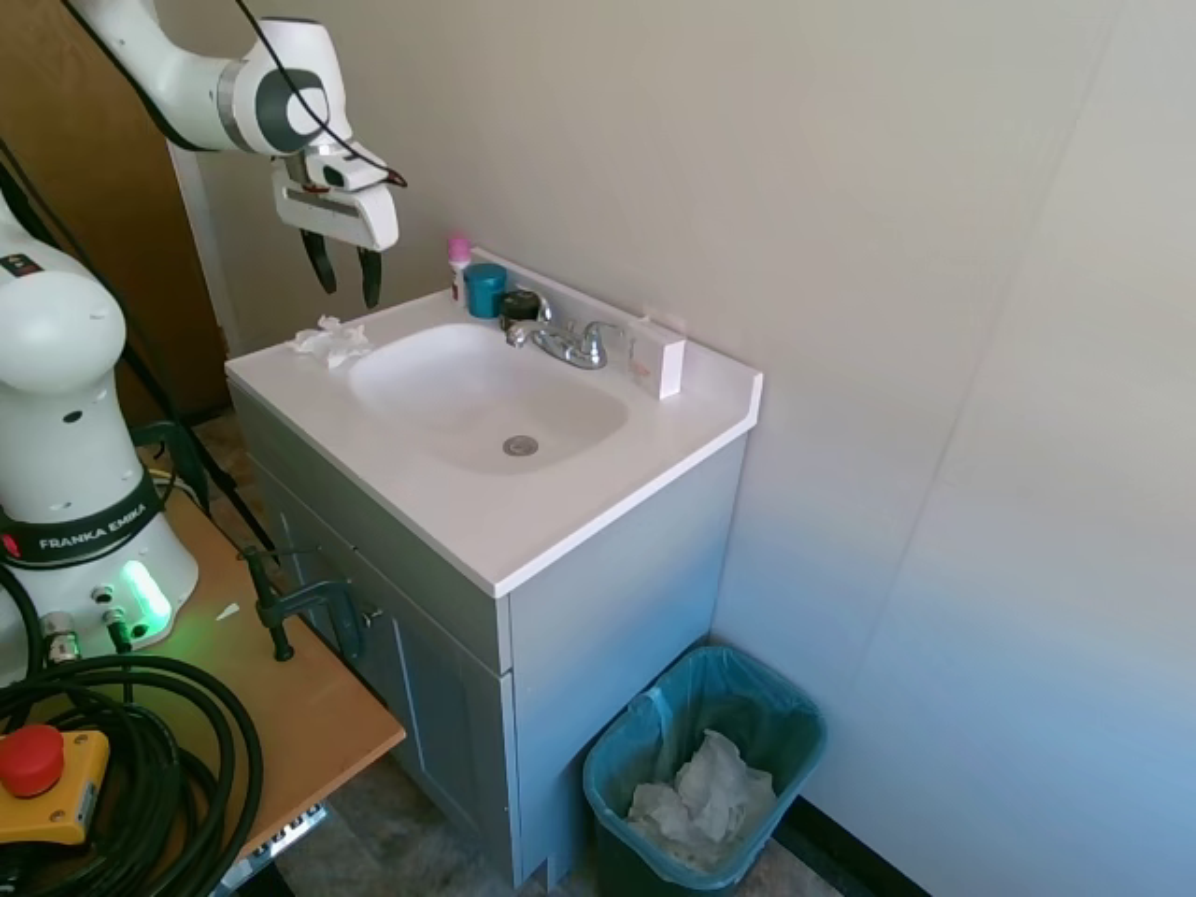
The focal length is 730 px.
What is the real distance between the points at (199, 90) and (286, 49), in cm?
10.4
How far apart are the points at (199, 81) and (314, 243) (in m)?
0.259
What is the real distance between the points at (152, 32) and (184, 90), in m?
0.057
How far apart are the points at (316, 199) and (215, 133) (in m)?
0.164
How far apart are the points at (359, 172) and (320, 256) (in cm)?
18.3
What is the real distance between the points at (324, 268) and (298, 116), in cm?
27.1
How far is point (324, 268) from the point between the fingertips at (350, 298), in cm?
5.4
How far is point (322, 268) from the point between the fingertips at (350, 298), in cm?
5.5
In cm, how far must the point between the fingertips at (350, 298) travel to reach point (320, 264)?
6.0
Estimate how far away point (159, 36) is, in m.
0.758
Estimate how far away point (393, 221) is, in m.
0.940
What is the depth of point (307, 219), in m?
0.983
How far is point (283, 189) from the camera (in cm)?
98.0
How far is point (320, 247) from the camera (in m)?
1.025
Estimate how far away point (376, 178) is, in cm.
90.9
